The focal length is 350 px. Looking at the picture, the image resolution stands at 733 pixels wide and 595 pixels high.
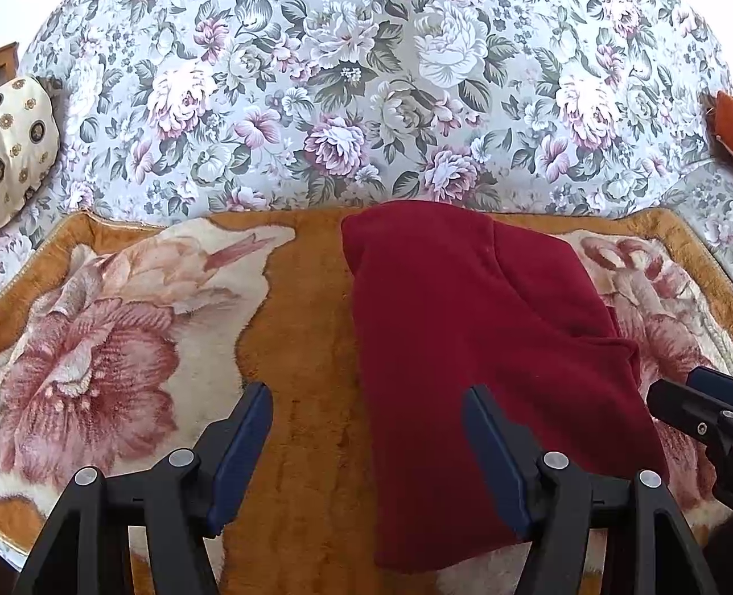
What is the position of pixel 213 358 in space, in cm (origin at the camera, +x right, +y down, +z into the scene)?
(-12.8, 5.0, 27.1)

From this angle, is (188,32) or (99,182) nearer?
(188,32)

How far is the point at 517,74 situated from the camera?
15.24 inches

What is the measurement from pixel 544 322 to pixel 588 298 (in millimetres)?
43

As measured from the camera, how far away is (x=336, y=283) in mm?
339

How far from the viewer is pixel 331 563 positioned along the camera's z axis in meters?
0.160

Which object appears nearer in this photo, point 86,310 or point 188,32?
point 86,310

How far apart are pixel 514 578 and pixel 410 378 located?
0.141 meters

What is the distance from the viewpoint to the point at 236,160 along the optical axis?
432mm

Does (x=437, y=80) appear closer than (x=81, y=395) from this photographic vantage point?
No

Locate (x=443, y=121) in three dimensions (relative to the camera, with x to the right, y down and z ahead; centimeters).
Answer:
(10.0, -23.0, 40.9)

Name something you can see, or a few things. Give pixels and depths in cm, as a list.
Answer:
- dark red fleece garment (473, 367): 18.1 cm
- plush rose-patterned blanket (309, 333): 29.2 cm
- floral bedspread (371, 77): 39.4 cm

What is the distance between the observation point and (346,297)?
0.323m

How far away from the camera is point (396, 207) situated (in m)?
0.287

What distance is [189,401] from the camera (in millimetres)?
237

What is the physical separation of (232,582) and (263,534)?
40mm

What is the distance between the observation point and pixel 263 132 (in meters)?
0.418

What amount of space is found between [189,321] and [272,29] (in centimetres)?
40.8
